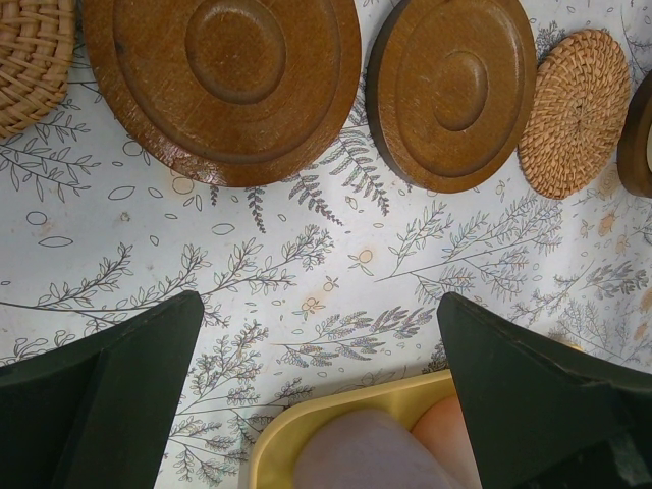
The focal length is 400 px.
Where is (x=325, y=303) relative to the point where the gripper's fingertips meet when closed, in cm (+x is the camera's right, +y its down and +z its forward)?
(0.2, 1.1, 7.6)

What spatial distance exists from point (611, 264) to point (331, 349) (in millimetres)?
279

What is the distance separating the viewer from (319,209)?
0.20 metres

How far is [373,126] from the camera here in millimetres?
199

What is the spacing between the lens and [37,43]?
131 mm

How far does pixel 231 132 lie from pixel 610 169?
296 millimetres

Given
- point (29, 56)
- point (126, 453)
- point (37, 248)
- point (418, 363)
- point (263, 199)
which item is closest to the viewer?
point (126, 453)

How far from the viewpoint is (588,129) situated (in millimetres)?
270

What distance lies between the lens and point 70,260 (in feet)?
0.53

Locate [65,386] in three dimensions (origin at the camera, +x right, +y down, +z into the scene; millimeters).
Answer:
(-49, 25, 73)

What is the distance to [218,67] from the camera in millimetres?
159

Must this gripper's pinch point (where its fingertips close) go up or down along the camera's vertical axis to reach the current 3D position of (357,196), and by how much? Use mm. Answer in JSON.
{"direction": "up", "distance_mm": 48}

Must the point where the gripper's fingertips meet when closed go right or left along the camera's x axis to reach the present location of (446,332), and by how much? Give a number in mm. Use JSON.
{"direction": "right", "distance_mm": 46}

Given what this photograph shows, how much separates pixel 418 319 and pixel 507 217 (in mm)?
93

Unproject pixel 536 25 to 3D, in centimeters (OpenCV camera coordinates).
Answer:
(12.2, -13.2, 23.0)

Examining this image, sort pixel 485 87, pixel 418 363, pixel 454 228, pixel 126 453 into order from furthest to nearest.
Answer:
pixel 418 363
pixel 454 228
pixel 485 87
pixel 126 453

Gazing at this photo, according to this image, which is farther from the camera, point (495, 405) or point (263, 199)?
point (263, 199)

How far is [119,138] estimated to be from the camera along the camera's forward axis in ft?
0.51

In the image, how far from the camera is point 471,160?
0.23 m

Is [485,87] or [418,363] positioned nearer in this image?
[485,87]

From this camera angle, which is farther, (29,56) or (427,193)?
(427,193)

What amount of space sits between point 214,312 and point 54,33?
0.13m

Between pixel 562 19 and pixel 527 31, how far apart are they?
0.05m

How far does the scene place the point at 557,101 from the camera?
248 mm

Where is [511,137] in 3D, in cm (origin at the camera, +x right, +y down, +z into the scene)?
(10.9, -6.7, 23.4)

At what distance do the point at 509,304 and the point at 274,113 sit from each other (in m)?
0.23

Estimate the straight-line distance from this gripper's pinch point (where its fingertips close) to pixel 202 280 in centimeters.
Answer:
6.9
